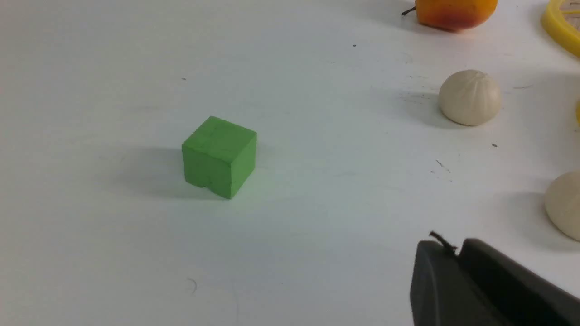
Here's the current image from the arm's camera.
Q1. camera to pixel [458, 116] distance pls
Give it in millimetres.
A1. roughly 348 millimetres

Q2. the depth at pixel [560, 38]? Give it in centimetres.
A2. roughly 50.1 centimetres

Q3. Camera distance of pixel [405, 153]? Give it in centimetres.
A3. roughly 32.1 centimetres

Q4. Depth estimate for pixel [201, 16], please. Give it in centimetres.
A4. roughly 44.3 centimetres

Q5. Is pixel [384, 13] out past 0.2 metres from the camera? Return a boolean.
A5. true

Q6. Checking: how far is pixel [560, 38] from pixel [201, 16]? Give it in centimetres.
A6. roughly 43.0 centimetres

